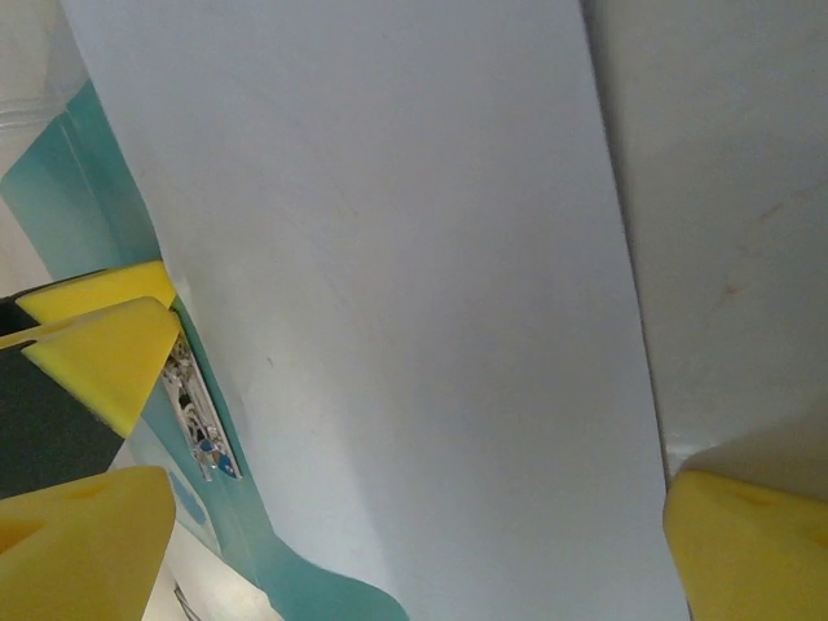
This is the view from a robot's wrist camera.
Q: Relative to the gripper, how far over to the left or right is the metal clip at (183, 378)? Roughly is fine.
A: Roughly 12 centimetres left.
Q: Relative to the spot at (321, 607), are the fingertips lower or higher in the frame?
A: In the frame, the fingertips appear higher than the spot at (321, 607).
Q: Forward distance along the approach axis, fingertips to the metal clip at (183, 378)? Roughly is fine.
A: 15 centimetres.
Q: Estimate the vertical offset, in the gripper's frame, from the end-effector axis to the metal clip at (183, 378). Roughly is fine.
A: Move 8 centimetres down.
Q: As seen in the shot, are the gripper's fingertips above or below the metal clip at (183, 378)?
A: In the shot, the gripper's fingertips are below the metal clip at (183, 378).
